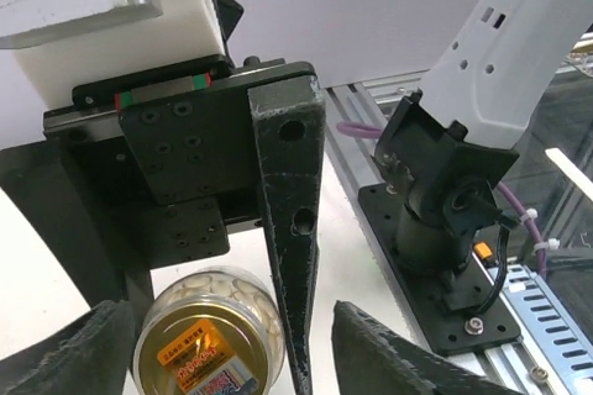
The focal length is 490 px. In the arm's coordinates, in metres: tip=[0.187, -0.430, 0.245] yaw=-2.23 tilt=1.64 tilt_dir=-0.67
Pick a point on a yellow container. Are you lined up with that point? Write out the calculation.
Yellow container: pixel (208, 361)
Spot straight below the gripper: (229, 314)
Offset right in the image: about -0.006 m
Offset up in the image: about -0.017 m
Image right, in the arm's axes = (cos(yaw), sin(yaw)) = (cos(-2.23), sin(-2.23)) = (-0.612, -0.790)
Image up, in the arm's axes = (-sin(yaw), cos(yaw)) = (0.790, -0.612)
Move = offset right * image right + offset up * image up = -0.006 * (-0.612, -0.790) + (-0.017) * (0.790, -0.612) = (-0.010, 0.015) m
Goal = tip + move = (0.187, -0.430) + (-0.010, 0.015) = (0.177, -0.415) m
Distance to move = sqrt((-0.010)^2 + 0.015^2) = 0.018 m
Lined up (within 0.02 m)? 0.018 < 0.02, so yes
